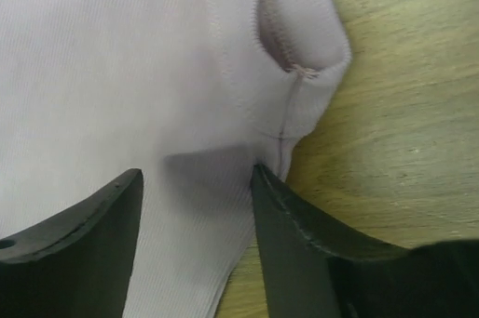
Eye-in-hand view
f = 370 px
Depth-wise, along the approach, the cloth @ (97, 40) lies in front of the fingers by two inches.
